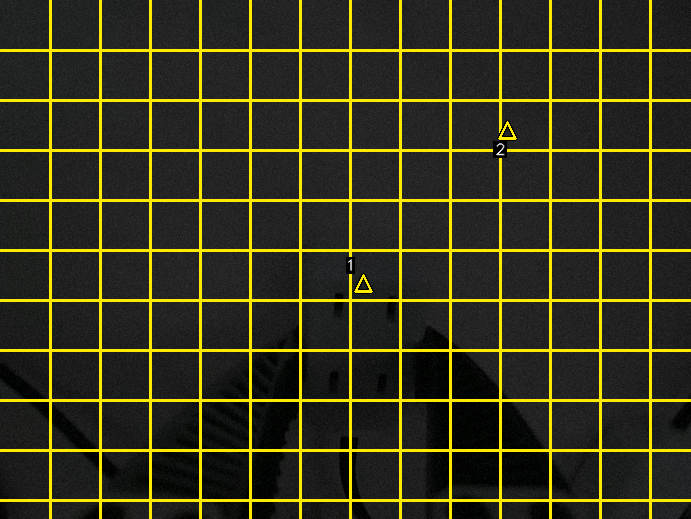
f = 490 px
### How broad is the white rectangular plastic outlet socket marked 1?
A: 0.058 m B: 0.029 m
B

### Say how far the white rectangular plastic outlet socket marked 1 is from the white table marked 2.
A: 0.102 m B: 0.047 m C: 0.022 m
B

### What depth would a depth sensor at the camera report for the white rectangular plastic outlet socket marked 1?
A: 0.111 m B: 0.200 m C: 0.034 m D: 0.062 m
A

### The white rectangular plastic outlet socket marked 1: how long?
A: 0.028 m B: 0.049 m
B

